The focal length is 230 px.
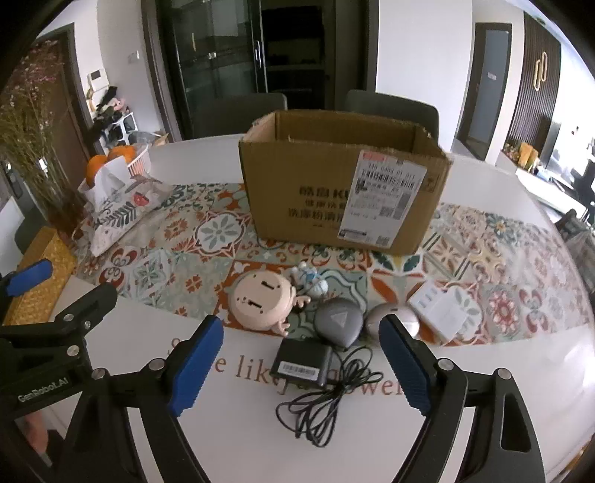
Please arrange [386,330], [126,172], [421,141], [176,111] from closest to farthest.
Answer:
[386,330]
[421,141]
[126,172]
[176,111]

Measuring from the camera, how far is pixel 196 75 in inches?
46.65

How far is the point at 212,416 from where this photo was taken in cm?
18.8

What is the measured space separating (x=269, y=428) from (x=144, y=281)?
10.97 inches

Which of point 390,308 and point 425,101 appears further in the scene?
point 425,101

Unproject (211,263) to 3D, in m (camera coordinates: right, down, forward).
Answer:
(-0.131, 0.011, 0.318)

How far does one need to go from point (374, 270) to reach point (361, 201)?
101mm

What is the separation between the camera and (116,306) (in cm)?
27.1

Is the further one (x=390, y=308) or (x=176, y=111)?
(x=176, y=111)

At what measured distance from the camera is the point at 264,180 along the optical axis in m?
0.25

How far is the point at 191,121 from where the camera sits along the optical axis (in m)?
1.49

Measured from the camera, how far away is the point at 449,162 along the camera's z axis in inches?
7.53

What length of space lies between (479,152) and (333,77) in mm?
2665

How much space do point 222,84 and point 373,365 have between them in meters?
1.84

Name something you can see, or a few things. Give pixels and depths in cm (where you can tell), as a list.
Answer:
- open cardboard box (342, 193): 24.8 cm
- white box (443, 308): 23.8 cm
- small blue-white figurine (312, 282): 26.2 cm
- loose cable (335, 401)
- round pink gadget (260, 305): 23.6 cm
- black adapter (303, 362): 19.9 cm

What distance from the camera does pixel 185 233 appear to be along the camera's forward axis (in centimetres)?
35.6

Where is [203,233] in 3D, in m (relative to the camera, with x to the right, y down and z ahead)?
(-0.163, -0.038, 0.359)

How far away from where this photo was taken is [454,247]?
0.32 m
